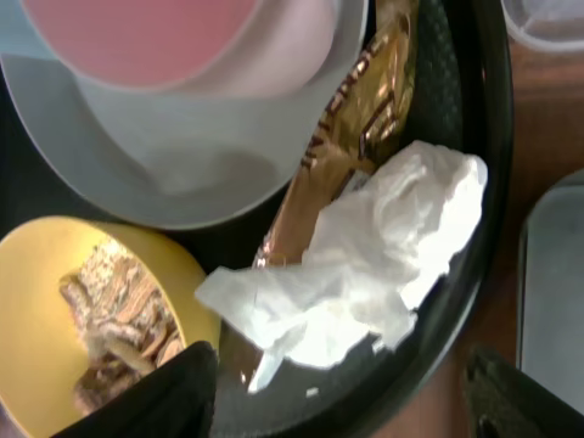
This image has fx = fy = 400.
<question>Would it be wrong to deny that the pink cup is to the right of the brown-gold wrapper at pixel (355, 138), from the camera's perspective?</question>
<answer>No</answer>
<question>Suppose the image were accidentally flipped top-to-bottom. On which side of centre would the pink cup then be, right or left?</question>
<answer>Left</answer>
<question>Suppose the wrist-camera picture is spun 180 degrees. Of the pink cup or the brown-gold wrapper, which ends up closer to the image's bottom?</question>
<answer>The pink cup</answer>
